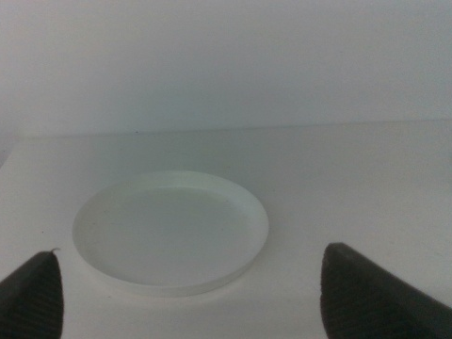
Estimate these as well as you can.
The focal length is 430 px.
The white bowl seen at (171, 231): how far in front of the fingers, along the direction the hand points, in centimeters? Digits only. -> 27.5
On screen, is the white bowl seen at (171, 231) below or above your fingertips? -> above
